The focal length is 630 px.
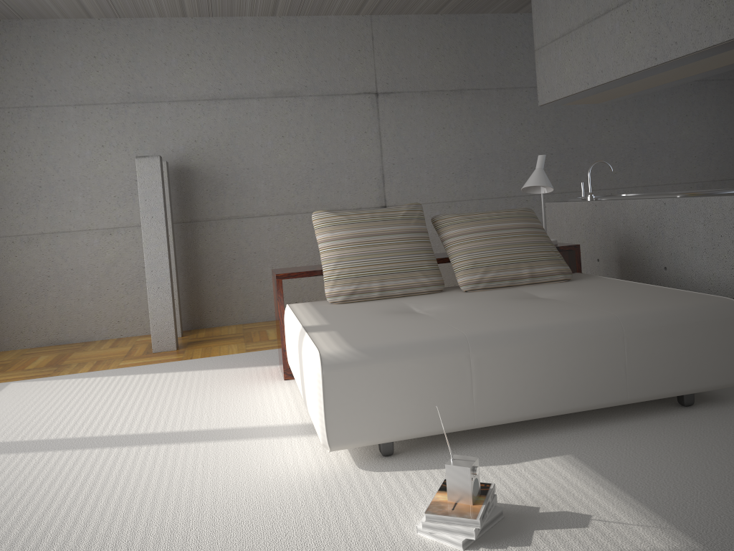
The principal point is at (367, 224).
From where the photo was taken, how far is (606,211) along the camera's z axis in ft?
17.3

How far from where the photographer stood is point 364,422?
2725mm

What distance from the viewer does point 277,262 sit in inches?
260

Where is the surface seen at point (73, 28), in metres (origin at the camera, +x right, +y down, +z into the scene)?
(-2.85, -1.90, 6.15)

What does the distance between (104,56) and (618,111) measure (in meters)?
5.66

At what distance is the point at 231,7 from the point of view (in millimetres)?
6176

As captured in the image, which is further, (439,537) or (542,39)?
(542,39)

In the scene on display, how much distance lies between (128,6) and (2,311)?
312cm

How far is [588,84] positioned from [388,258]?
2.58m

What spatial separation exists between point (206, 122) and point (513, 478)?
16.2 feet

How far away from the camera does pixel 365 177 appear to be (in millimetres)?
6790

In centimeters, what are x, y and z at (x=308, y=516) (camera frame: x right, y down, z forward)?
(-22, 108, 235)

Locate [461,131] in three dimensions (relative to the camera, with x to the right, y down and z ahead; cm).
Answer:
(104, -103, 702)

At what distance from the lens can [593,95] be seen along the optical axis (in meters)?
5.73

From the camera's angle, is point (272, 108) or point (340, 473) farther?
point (272, 108)

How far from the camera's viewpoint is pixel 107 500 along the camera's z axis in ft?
8.58

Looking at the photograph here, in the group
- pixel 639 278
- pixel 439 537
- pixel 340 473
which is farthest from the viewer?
pixel 639 278

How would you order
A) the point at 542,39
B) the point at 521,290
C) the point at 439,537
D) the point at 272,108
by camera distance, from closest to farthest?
the point at 439,537
the point at 521,290
the point at 542,39
the point at 272,108

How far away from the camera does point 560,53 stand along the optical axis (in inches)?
227

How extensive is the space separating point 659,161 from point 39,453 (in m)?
7.00

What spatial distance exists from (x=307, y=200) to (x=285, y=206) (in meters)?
0.24

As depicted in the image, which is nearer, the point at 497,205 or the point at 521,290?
the point at 521,290

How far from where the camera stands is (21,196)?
6070mm
